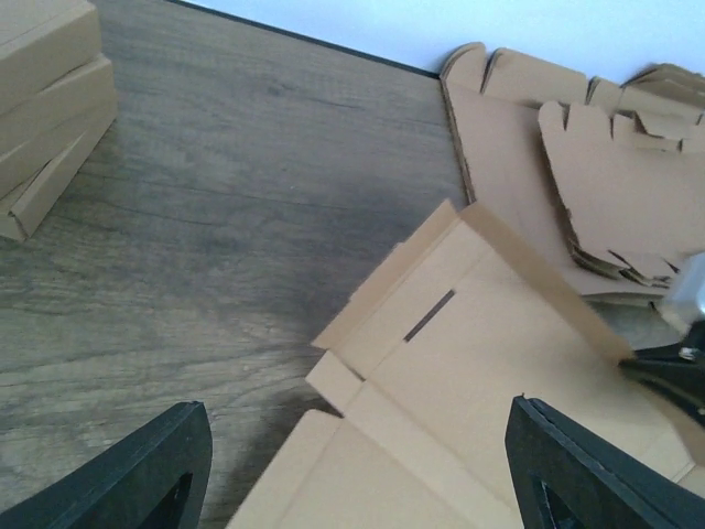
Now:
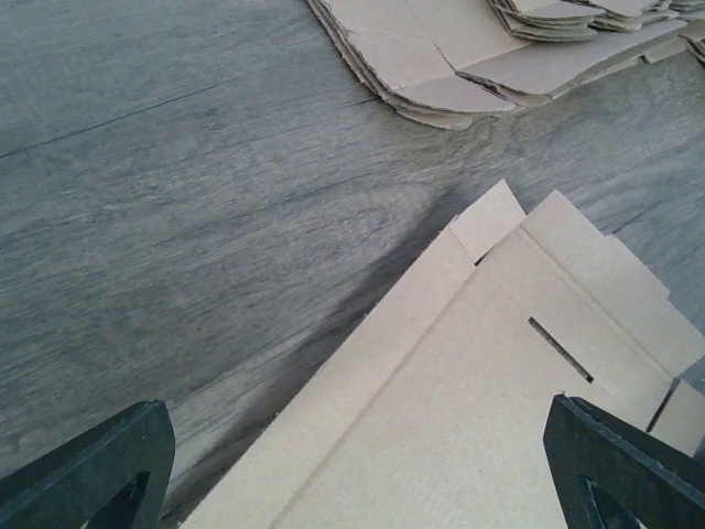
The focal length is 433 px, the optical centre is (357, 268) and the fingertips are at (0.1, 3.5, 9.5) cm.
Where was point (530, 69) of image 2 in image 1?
[577, 278]
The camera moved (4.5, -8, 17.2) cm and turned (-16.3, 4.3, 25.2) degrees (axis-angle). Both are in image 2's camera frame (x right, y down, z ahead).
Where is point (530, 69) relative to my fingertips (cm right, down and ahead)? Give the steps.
In image 1: (577, 278)
Lens distortion: small
With the camera's turn undone = (577, 278) rotated by (16.3, -4.3, -25.2) degrees = (507, 65)
Parallax in x = 507 - 530 = -23 px
Pixels from centre = 507 - 357 = 150 px
Depth = (focal length · move right - pixels from centre · move ahead) / parallax = (433 · 4.5 - 150 · 17.2) / (-23) = (1948.5 - 2580) / (-23) = -631.5 / (-23) = 27.5 cm
Right of the camera ≈ 11.1 cm
Down from the camera ≈ -12.7 cm
From the fingertips = (right, down, depth) - fingertips = (11.1, -12.7, 27.5) - (0.1, 3.5, 9.5) = (11.0, -16.2, 18.0) cm
Between the fingers? no
